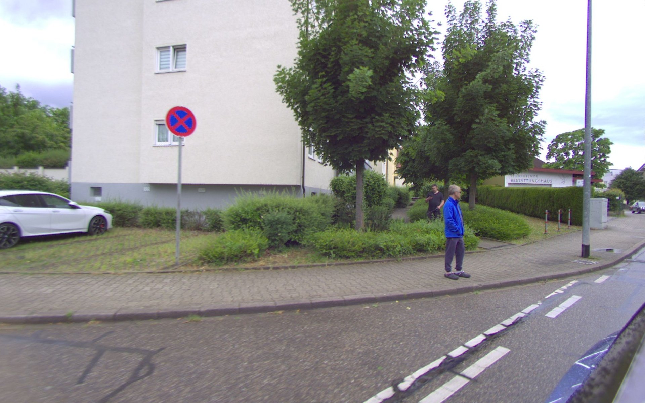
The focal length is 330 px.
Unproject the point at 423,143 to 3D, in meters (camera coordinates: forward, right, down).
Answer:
(17.41, 5.51, -2.70)

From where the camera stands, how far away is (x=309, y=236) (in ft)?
24.8

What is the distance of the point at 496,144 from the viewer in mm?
11832

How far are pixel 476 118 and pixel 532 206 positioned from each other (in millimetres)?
14532

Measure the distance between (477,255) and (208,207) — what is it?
967 cm

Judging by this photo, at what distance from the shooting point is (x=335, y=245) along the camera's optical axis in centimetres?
722

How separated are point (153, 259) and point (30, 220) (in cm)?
456

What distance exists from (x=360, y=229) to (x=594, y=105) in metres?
6.81

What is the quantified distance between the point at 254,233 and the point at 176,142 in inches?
296

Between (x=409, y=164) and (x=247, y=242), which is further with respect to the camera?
(x=409, y=164)

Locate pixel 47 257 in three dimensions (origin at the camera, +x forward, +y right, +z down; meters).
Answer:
(7.40, -6.00, 1.28)

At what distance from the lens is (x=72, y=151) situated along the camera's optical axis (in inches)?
593

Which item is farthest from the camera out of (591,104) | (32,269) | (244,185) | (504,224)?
(244,185)

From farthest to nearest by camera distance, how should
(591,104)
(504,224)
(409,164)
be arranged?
1. (409,164)
2. (504,224)
3. (591,104)

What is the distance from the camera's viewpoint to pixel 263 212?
774cm

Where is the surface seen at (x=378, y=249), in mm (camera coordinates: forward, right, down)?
(7537, 1363, 1134)

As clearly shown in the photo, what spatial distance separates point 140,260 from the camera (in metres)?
7.21

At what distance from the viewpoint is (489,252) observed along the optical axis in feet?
28.8

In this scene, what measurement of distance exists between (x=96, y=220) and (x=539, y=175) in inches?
1356

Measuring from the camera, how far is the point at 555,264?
24.5ft

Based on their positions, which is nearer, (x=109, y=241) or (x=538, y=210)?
(x=109, y=241)

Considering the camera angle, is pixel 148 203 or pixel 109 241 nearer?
pixel 109 241

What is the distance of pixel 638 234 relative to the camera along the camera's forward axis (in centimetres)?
1407
